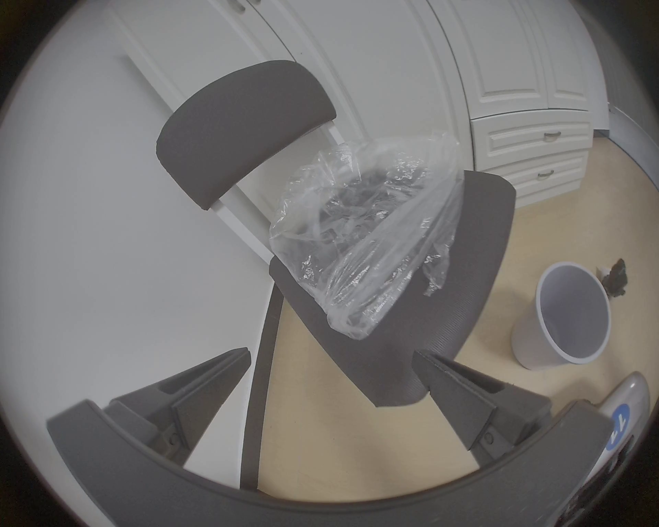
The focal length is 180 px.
How far is the spot at pixel 372,112 away from the spot at pixel 289,376 in cm?

My estimate is 97.4 cm.

How far is the spot at pixel 373,342 away from the spot at pixel 310,368 in cm?

My estimate is 58.8 cm.

How far is the spot at pixel 221,315 away from the spot at pixel 381,339 in cm?

My estimate is 65.4 cm.

The spot at pixel 310,368 or the spot at pixel 372,112: which one is nearer the camera?

That would be the spot at pixel 372,112.

What's the depth of the spot at pixel 381,339 in this frame in cm?

Around 16.9 cm.

What's the range from the camera to the spot at pixel 289,376 in cm?

65.9 cm, roughly.

Tell me by how much the spot at pixel 221,315 is farther from the camera than the spot at pixel 373,342. (in cm)

It's 43.9 cm deeper.

For this image, determine the depth of the spot at pixel 418,277. (in cm)

The depth is 18.9 cm.

